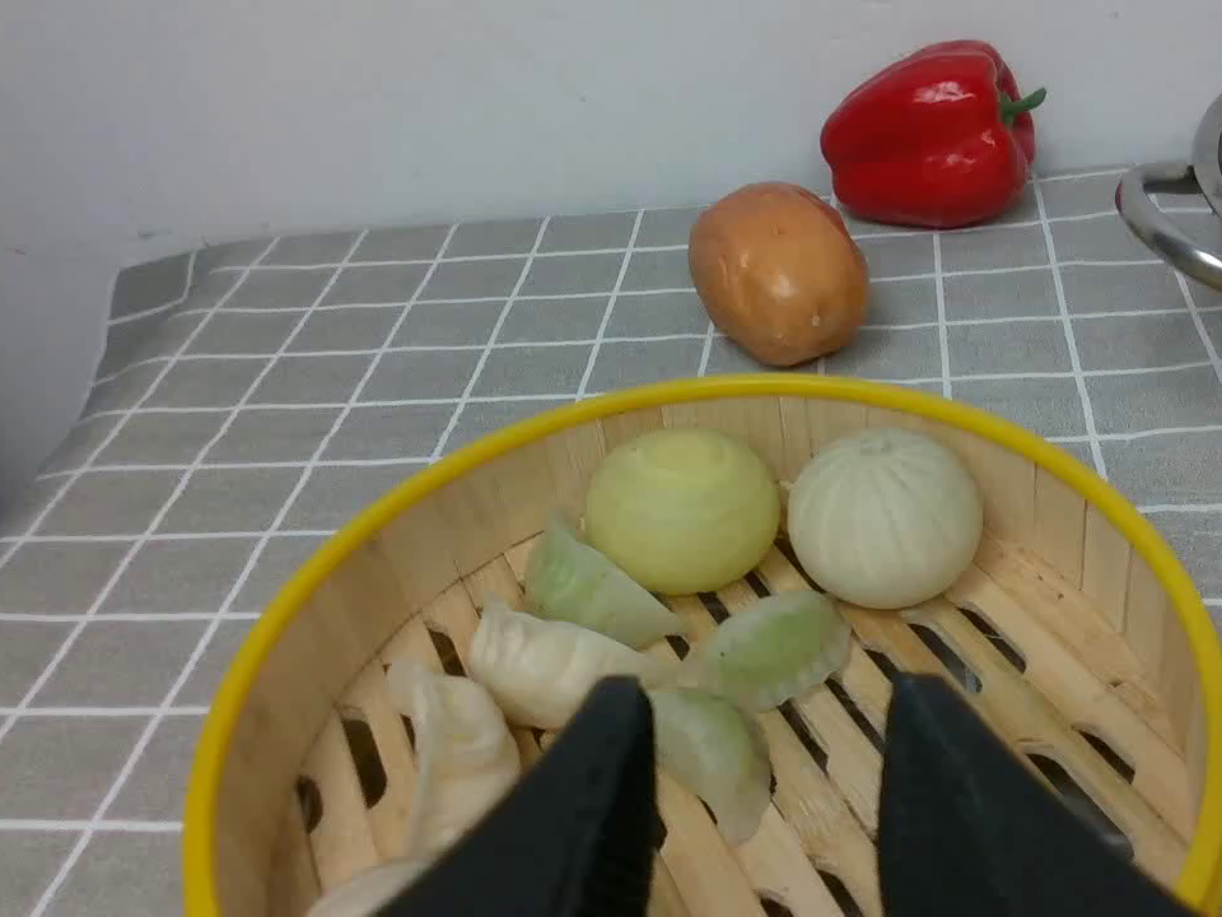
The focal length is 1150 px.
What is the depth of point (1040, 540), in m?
0.306
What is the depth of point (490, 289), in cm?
51.4
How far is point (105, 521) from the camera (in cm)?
41.1
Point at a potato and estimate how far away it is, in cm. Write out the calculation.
Position in the image: (774, 256)
Edge pixels: (709, 315), (848, 233)
Apparent size = √((848 - 709)² + (315 - 233)²) = 161 px
Actual size ≈ 6.0 cm
Depth = focal length × actual size / apparent size = 1150 × 6.0 / 161 = 42.9 cm
